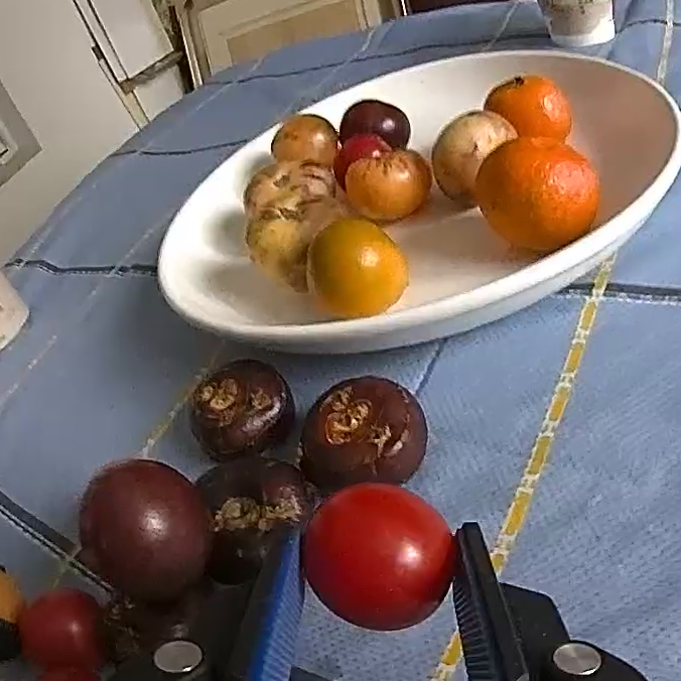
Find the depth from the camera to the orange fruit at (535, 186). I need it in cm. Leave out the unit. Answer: 20.8
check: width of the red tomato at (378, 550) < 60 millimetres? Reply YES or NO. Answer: YES
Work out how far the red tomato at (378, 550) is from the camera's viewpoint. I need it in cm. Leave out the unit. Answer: 11.0
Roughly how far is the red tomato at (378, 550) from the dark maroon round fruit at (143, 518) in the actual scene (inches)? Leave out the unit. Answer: 3.0
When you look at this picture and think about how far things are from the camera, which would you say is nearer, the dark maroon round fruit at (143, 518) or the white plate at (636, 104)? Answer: dark maroon round fruit
